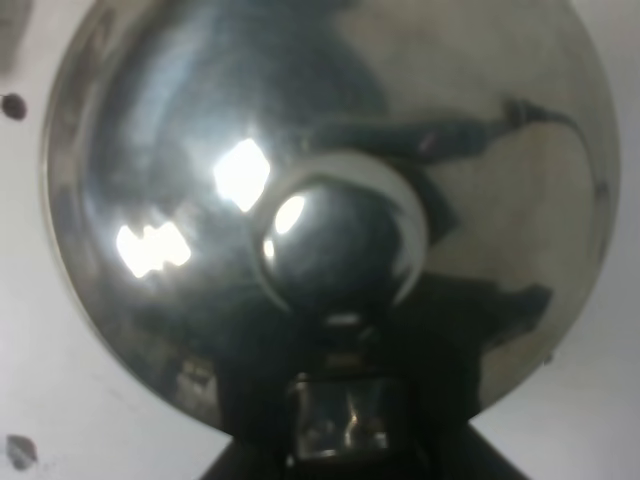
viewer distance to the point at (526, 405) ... 22.2 cm.
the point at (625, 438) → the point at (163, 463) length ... 16.8 cm.
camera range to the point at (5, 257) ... 20.3 cm.
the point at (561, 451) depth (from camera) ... 22.4 cm.
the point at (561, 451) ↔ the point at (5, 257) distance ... 20.6 cm.
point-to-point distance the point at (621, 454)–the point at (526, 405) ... 4.2 cm.
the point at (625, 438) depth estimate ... 22.7 cm.
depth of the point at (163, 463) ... 21.3 cm.
